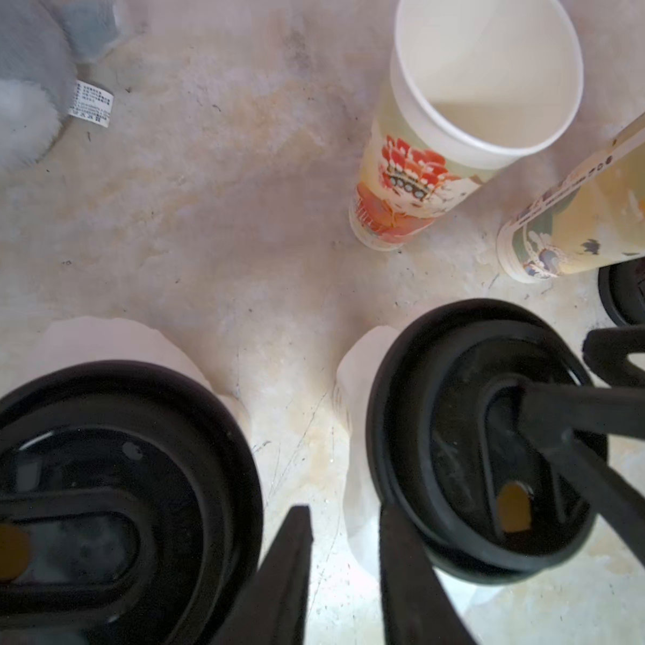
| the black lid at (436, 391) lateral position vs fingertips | 3 cm to the right |
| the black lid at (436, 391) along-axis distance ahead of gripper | 3 cm |
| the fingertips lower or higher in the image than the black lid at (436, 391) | lower |
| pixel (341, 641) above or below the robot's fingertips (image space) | below |
